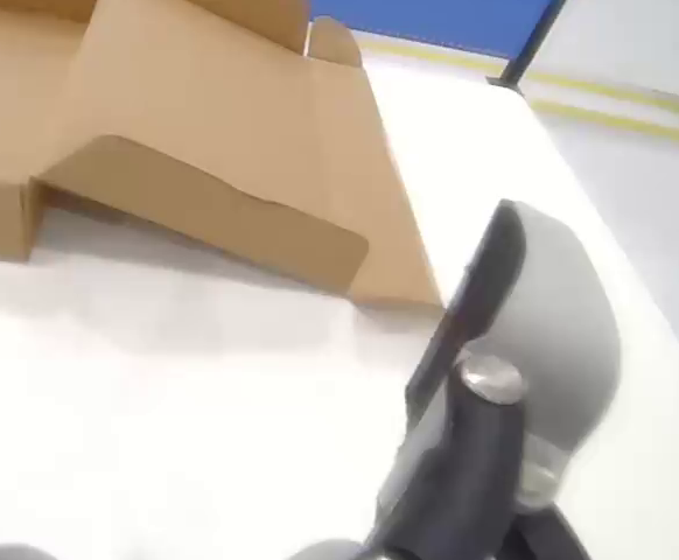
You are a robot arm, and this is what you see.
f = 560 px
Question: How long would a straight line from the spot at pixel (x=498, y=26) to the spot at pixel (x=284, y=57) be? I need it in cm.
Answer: 232.0 centimeters

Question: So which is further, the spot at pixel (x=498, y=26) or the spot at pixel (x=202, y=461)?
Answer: the spot at pixel (x=498, y=26)

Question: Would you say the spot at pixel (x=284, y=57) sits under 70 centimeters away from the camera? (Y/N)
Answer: Y

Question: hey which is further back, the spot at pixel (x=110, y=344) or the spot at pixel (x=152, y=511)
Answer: the spot at pixel (x=110, y=344)

